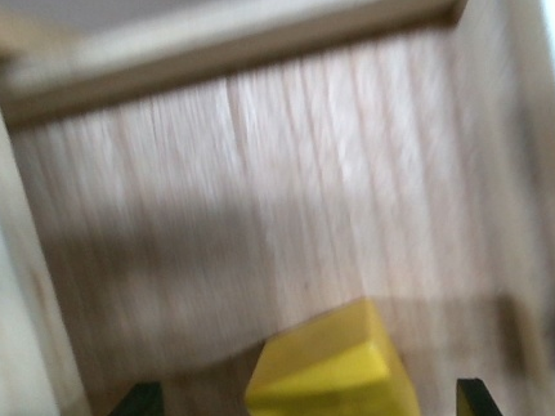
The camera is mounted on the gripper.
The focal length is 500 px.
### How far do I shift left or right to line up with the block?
Right: 7 millimetres.

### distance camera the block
About 164 millimetres.

